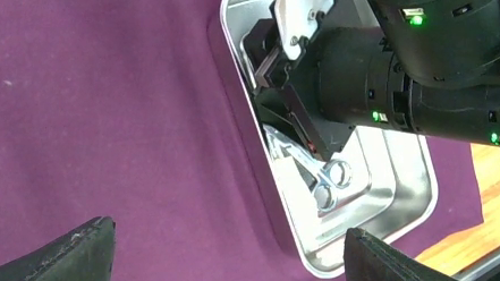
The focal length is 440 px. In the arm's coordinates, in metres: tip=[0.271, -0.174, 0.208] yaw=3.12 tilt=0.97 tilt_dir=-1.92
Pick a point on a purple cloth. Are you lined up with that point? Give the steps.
Purple cloth: pixel (42, 95)
Spot straight below the gripper: (119, 204)
Offset right in the image ≈ -0.055 m
Offset up in the image ≈ 0.075 m
Image right, in the arm's axes = (cos(yaw), sin(yaw)) = (cos(3.12), sin(3.12)) = (-1.000, 0.022)
Image up, in the arm's axes = (-sin(yaw), cos(yaw)) = (-0.022, -1.000)
Move = offset right × image right + offset up × image up = -0.055 × (-1.000, 0.022) + 0.075 × (-0.022, -1.000) = (0.053, -0.076) m
New position = tip + move = (0.271, -0.174) + (0.053, -0.076) = (0.324, -0.250) m
Length of the move = √(0.053² + (-0.076)²) = 0.093 m
Lined up (within 0.02 m)? 0.093 ≥ 0.02, so no
